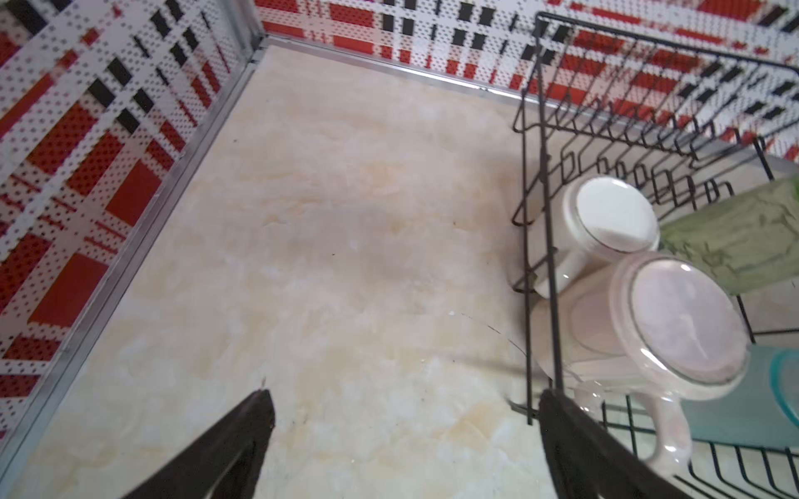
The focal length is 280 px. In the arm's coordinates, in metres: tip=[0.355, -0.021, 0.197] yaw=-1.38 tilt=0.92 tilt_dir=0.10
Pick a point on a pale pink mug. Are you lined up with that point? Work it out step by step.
Pale pink mug: pixel (683, 319)
Spot straight below the gripper: (380, 397)
Offset right in the image ≈ 0.176 m
Offset up in the image ≈ 0.039 m
Image right, in the arm's axes = (cos(yaw), sin(yaw)) = (cos(-1.38), sin(-1.38)) = (0.190, -0.982)
Image up, in the arm's axes = (-sin(yaw), cos(yaw)) = (0.982, 0.190)
Move = offset right × image right + offset up × image up = 0.176 × (0.190, -0.982) + 0.039 × (0.982, 0.190) = (0.072, -0.165) m
Goal = tip + move = (0.355, -0.021) + (0.072, -0.165) = (0.427, -0.186) m
Distance to move = √(0.072² + (-0.165)²) = 0.180 m
Lined up (within 0.02 m)? 0.180 ≥ 0.02, so no
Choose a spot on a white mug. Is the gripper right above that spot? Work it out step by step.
White mug: pixel (613, 216)
Spot straight below the gripper: (380, 397)
Offset right in the image ≈ 0.186 m
Offset up in the image ≈ 0.127 m
Image right, in the arm's axes = (cos(yaw), sin(yaw)) = (cos(-1.38), sin(-1.38)) = (0.190, -0.982)
Image up, in the arm's axes = (-sin(yaw), cos(yaw)) = (0.982, 0.190)
Move = offset right × image right + offset up × image up = 0.186 × (0.190, -0.982) + 0.127 × (0.982, 0.190) = (0.160, -0.159) m
Goal = tip + move = (0.355, -0.021) + (0.160, -0.159) = (0.515, -0.180) m
Distance to move = √(0.160² + (-0.159)²) = 0.226 m
Lined up (within 0.02 m)? 0.226 ≥ 0.02, so no
